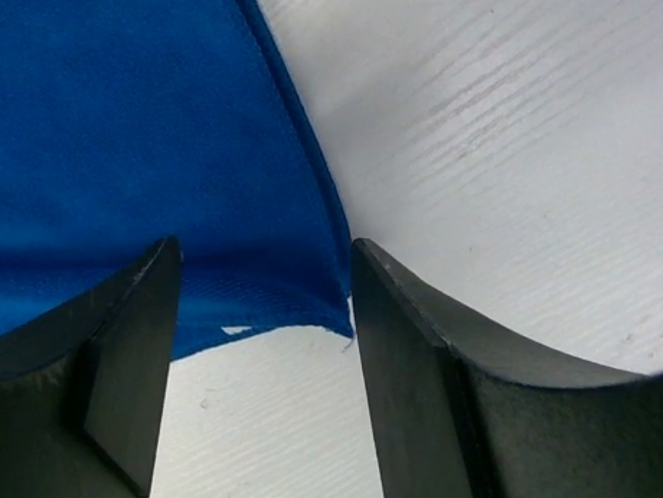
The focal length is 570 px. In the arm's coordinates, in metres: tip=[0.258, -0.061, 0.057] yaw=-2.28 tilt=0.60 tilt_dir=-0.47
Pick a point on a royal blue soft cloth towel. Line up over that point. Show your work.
Royal blue soft cloth towel: at (103, 108)
Where the gripper would land: (286, 197)
Gap right in the image ≈ -0.062 m
Gap up in the image ≈ 0.028 m
Image right, in the arm's axes = (cos(yaw), sin(yaw)) = (cos(-2.28), sin(-2.28)) = (-0.651, -0.759)
Image up, in the arm's axes = (-sin(yaw), cos(yaw)) = (0.759, -0.651)
Move = gap right × image right + gap up × image up = -0.062 × (-0.651, -0.759) + 0.028 × (0.759, -0.651) = (0.062, 0.029) m
New position = tip + move = (0.258, -0.061) + (0.062, 0.029) = (0.320, -0.032) m
Length of the move = √(0.062² + 0.029²) = 0.068 m
Lined up before the move (within 0.02 m)? 0.068 ≥ 0.02, so no
